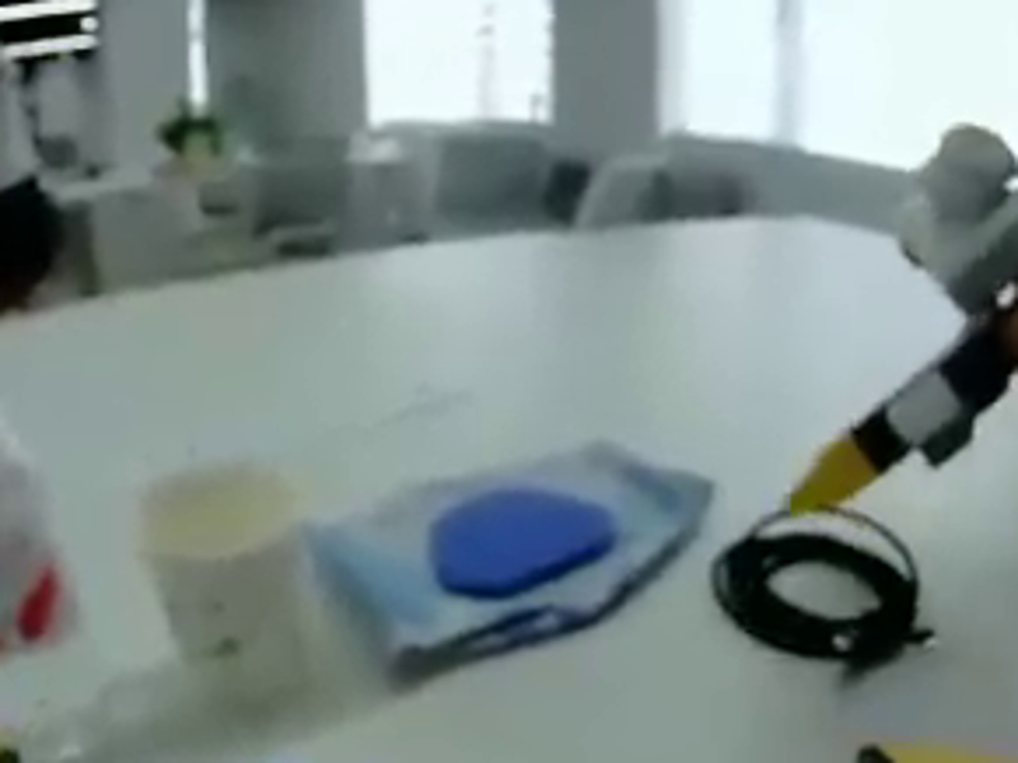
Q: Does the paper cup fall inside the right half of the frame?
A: no
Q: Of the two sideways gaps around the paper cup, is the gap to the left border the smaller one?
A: yes
